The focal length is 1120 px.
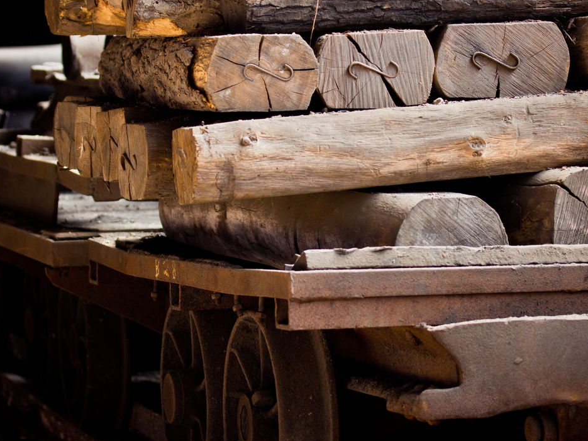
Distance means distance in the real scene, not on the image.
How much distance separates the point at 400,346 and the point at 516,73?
3.43 ft

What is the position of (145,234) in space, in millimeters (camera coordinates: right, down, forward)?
(-704, 65, 5336)

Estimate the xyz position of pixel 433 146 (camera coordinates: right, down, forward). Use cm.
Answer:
(46, -24, 364)

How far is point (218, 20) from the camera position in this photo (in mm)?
3991

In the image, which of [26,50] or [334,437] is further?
[26,50]

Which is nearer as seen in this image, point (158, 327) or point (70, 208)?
point (158, 327)

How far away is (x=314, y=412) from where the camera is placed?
3.96m

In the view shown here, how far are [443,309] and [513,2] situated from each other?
128 centimetres

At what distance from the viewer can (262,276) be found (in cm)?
339

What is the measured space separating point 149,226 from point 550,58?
251cm

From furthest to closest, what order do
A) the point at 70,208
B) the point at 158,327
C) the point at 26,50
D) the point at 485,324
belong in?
the point at 26,50, the point at 70,208, the point at 158,327, the point at 485,324

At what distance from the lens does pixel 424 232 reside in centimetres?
341

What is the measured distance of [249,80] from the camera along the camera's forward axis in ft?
11.7

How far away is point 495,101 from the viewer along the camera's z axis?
3706 millimetres

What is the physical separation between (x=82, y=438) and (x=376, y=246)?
10.4 ft

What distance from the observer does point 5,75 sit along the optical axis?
923 cm

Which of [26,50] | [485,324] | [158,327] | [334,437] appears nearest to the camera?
[485,324]

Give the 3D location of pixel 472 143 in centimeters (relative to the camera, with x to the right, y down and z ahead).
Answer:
(59, -25, 366)

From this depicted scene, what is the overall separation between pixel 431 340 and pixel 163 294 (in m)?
1.76

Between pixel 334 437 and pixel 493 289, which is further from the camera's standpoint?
pixel 334 437

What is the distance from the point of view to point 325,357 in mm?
3892

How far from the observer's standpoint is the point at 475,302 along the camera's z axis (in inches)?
130

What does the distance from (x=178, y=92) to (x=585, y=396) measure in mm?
1659
